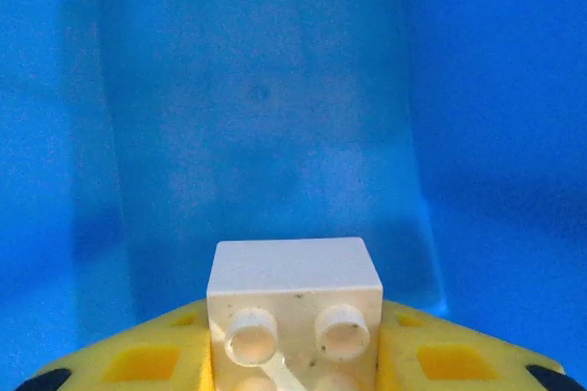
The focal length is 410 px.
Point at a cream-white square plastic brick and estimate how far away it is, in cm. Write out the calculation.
Pixel: (294, 306)
Opposite edges: (210, 328), (378, 328)
Size in the image = 378 - 210 = 168 px
Actual size ≈ 3.1 cm
Depth = focal length × actual size / size in the image = 410 × 3.1 / 168 = 7.6 cm
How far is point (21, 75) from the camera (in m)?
0.108
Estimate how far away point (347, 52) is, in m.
0.173
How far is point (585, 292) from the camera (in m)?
0.096
